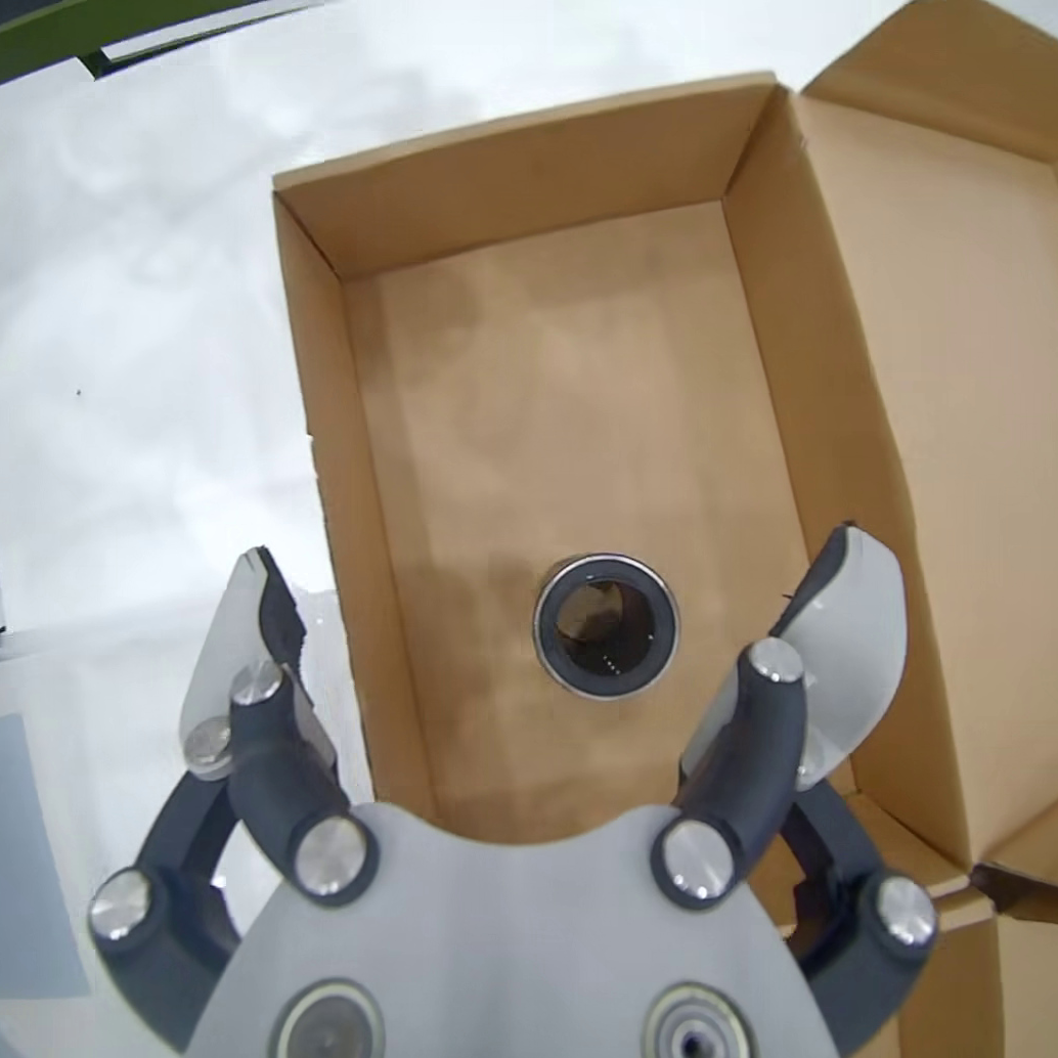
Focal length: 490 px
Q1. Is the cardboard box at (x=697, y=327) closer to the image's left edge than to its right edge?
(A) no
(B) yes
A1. A

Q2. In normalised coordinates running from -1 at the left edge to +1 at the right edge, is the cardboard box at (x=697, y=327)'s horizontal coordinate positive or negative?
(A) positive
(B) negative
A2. A

